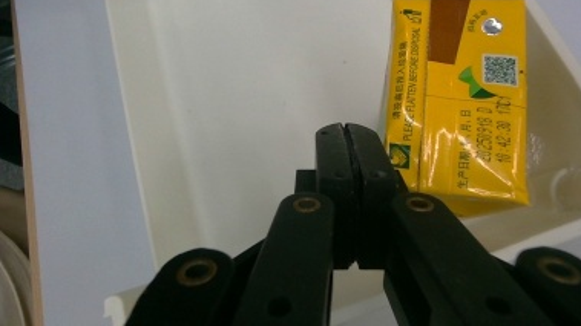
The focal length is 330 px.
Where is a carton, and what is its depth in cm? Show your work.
Pixel: (460, 104)
Endpoints: (386, 107), (526, 106)
Span in pixels = √((526 − 386)² + (107 − 106)²) = 140 px
Physical span ≈ 3.8 cm
Distance = focal length × physical span / span in pixels = 330 × 3.8 / 140 = 9.0 cm
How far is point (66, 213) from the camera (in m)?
0.223
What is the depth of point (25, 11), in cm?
28.1
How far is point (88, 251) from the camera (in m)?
0.213
